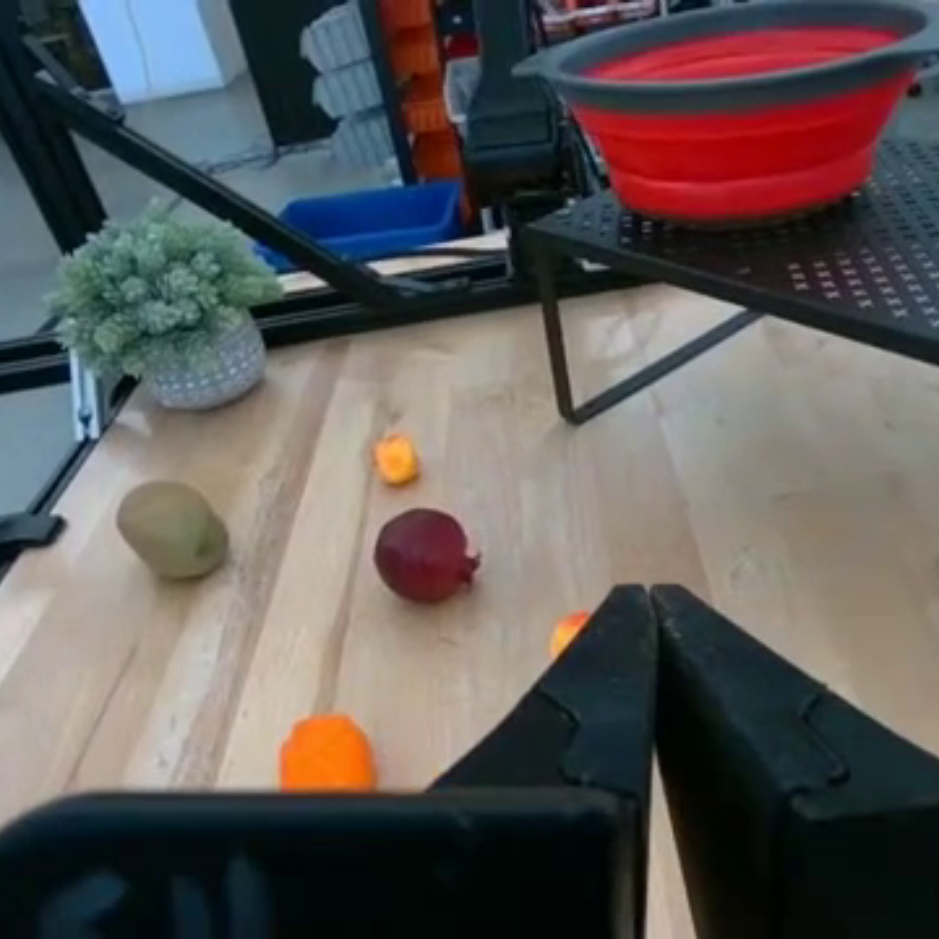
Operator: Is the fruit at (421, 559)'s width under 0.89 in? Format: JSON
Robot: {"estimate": false}
